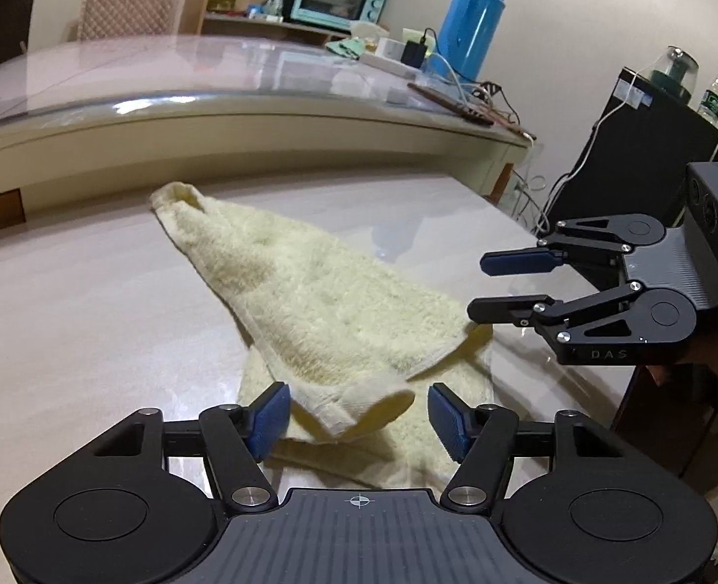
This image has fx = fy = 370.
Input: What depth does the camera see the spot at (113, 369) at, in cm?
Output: 16.1 centimeters or so.
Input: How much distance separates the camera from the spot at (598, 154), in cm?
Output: Somewhere near 69.7 centimeters.
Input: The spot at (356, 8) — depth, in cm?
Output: Approximately 136.3 centimeters.
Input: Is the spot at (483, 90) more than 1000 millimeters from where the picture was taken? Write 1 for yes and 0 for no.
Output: 0
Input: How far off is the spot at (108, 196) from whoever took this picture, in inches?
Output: 10.9 inches.
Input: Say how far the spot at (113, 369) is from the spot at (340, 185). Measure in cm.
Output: Looks like 31.2 centimeters.
